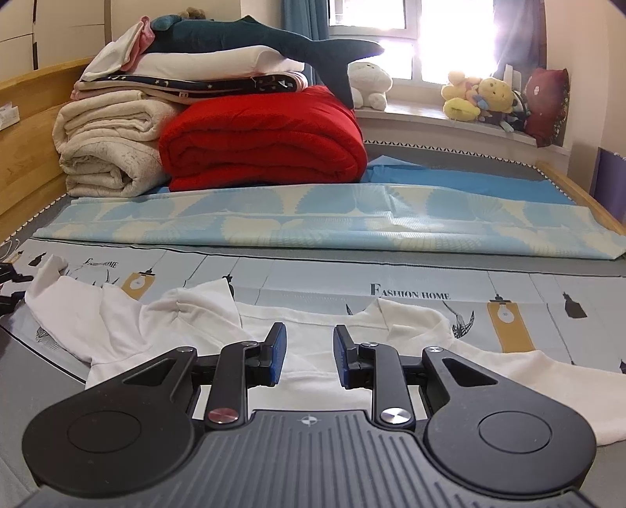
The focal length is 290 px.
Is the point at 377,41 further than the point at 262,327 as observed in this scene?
Yes

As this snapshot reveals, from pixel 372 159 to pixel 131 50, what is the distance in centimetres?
90.8

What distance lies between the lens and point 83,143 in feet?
2.354

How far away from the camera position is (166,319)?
0.381 meters

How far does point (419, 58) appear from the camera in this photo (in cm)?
148.7

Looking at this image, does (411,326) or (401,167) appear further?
(401,167)

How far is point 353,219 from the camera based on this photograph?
592mm

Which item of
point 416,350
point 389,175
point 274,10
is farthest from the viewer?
point 274,10

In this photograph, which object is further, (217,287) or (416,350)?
(217,287)

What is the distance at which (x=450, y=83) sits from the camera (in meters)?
1.051

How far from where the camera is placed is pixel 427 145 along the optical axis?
105.4cm

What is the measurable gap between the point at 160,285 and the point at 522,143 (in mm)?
1354

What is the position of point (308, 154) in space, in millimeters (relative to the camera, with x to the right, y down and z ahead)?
(-5, -260, 681)

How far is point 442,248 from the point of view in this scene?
0.493 metres

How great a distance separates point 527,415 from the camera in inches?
1.85

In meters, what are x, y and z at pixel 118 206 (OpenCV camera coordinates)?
(-0.582, -0.166, 0.743)

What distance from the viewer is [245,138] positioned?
66.5 centimetres

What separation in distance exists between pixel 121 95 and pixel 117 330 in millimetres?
780

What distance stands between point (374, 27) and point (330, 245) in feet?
5.977

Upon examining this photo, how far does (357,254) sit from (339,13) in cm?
193.3

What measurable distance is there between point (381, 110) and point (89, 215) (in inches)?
44.57

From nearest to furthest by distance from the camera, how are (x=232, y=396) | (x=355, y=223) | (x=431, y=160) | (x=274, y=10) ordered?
(x=232, y=396)
(x=355, y=223)
(x=431, y=160)
(x=274, y=10)

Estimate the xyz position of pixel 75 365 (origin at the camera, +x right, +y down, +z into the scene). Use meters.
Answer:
(-0.344, 0.153, 0.307)
